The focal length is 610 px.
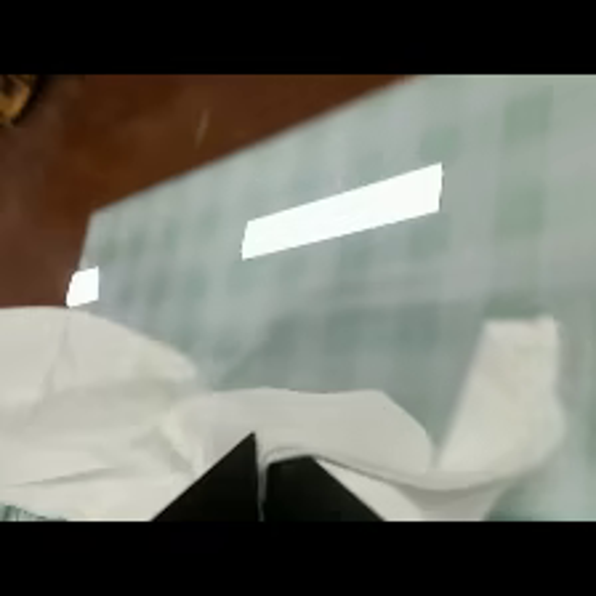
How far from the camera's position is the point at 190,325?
0.682 metres

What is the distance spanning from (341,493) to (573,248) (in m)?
0.339

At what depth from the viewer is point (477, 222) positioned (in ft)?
1.531

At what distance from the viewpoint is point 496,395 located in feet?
1.373

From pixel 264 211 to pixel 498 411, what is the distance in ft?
1.115

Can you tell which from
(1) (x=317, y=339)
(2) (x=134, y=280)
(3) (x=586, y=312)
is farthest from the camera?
(2) (x=134, y=280)

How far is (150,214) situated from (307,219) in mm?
295

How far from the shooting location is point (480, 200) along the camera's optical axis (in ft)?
1.537

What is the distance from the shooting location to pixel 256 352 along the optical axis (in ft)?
1.956

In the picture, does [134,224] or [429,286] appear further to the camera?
[134,224]

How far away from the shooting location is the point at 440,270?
480 mm

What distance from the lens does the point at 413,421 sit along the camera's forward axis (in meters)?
0.453

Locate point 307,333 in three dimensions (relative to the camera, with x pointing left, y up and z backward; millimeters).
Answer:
(-44, -3, -558)

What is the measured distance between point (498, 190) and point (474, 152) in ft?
0.142

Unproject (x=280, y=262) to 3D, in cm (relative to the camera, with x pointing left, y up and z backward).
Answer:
(-2.2, 6.9, -61.1)

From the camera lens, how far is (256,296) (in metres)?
0.621

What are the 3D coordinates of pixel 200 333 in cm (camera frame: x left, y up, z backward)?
(6.3, -0.3, -66.5)

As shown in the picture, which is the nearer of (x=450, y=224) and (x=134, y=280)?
(x=450, y=224)

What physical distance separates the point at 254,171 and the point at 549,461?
1.460 ft

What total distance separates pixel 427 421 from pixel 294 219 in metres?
0.262

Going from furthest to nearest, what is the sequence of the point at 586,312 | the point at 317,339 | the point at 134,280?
the point at 134,280 → the point at 317,339 → the point at 586,312

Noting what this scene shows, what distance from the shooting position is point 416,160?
525 millimetres
